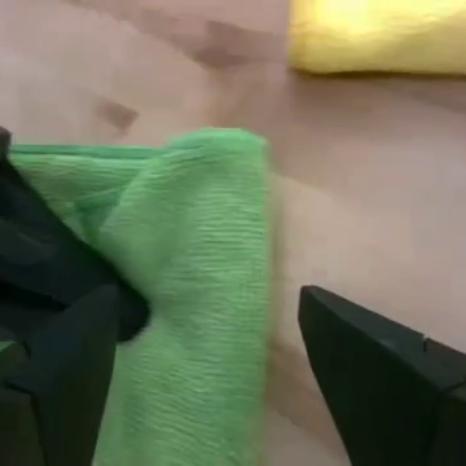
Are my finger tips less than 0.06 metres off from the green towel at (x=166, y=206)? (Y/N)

Y

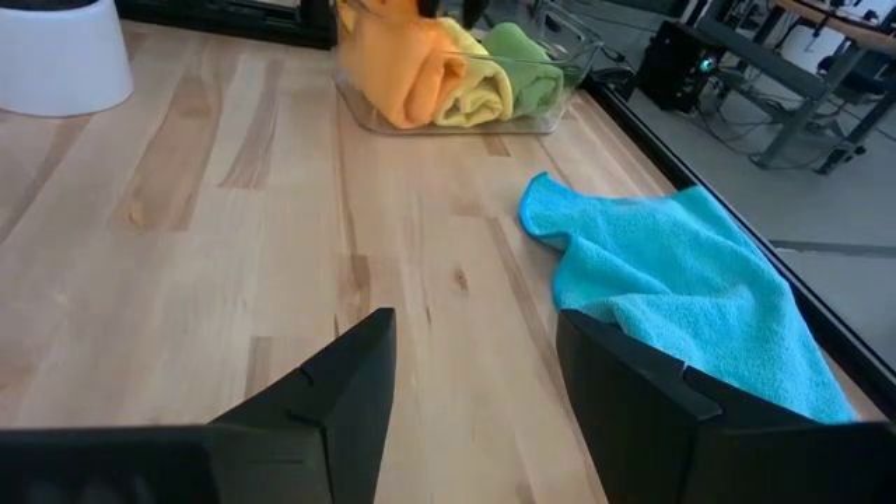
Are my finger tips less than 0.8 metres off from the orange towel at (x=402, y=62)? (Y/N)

Y

